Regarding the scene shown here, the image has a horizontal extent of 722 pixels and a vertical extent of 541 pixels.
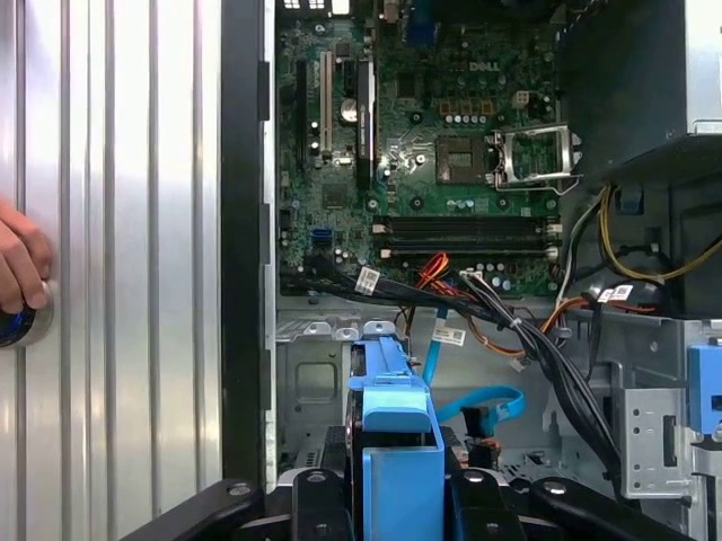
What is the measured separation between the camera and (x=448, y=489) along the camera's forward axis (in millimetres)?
111

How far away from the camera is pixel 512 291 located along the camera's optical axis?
1.275 feet

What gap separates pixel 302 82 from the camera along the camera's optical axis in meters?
0.383

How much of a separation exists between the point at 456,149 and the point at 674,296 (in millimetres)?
232

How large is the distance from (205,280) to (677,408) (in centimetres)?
35.7

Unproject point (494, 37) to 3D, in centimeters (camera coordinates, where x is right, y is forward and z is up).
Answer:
(12.1, 39.2, 21.0)

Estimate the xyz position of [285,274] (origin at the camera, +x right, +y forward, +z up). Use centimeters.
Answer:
(-5.9, 36.6, 0.1)

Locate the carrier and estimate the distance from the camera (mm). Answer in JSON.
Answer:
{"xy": [396, 451], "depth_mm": 113}

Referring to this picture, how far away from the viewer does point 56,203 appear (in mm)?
399

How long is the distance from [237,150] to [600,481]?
34.6 centimetres

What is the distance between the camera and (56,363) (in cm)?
39.7

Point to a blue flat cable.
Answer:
(511,404)

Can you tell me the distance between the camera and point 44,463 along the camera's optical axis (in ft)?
1.296

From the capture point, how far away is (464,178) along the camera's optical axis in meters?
0.387

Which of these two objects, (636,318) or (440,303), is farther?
(440,303)

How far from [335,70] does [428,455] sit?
13.92 inches

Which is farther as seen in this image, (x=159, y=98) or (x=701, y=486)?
(x=159, y=98)

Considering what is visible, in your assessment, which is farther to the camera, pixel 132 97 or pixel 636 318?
pixel 132 97

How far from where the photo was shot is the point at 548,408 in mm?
342
